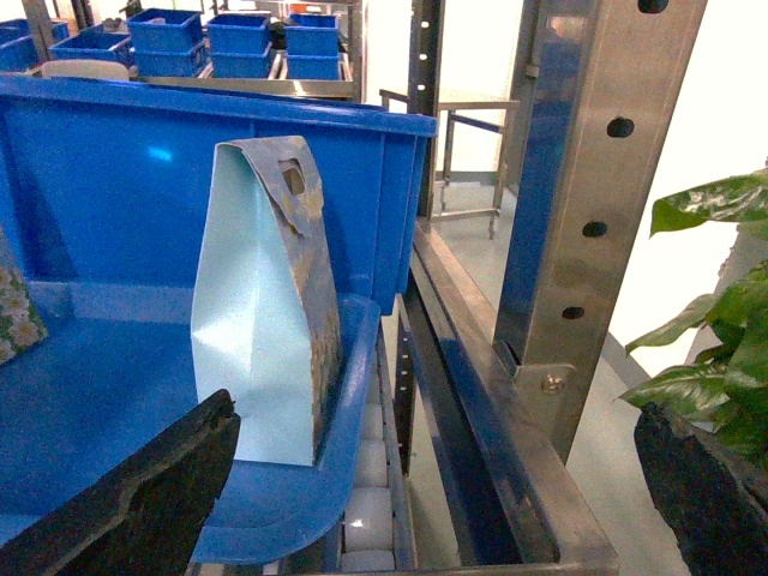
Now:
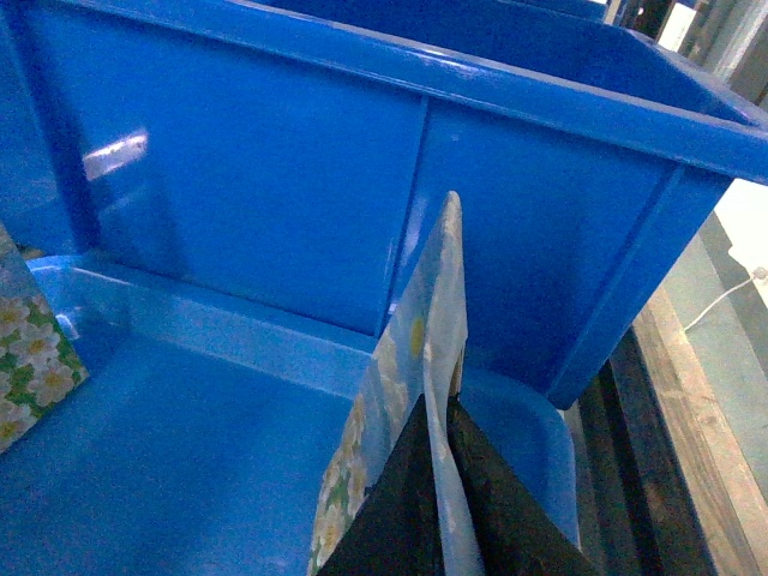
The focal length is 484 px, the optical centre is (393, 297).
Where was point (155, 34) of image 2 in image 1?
[96, 110]
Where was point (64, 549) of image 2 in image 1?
[50, 402]
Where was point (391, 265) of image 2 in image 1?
hidden
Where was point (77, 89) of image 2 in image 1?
[40, 149]
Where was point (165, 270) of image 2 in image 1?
[98, 271]
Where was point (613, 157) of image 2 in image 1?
[352, 140]
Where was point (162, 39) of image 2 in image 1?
[100, 112]
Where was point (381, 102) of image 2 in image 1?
[229, 129]
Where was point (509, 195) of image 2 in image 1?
hidden
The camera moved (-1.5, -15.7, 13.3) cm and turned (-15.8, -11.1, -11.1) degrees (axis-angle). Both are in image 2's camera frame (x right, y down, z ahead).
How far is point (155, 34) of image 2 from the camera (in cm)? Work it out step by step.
Match in image 1: (96, 110)
Lens distortion: small
With the camera's turn undone = (96, 110) rotated by (15.8, 11.1, 11.1) degrees = (231, -91)
Parallax in y = -91 - 34 = -125 px
Pixels from centre = -91 - 297 = -388 px
Depth = (focal length × move down - pixels from centre × move ahead) / parallax = (484 × (-15.7) - (-388) × 13.3) / (-125) = (-7598.8 - (-5160.4)) / (-125) = -2438.4 / (-125) = 19.5 cm
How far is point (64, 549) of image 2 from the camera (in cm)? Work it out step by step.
Match in image 1: (50, 402)
Lens distortion: small
With the camera's turn undone = (50, 402) rotated by (15.8, 11.1, 11.1) degrees = (176, 211)
Parallax in y = 211 - 549 = -338 px
Pixels from centre = 211 - 297 = -86 px
Depth = (focal length × move down - pixels from centre × move ahead) / parallax = (484 × (-15.7) - (-86) × 13.3) / (-338) = (-7598.8 - (-1143.8)) / (-338) = -6455 / (-338) = 19.1 cm
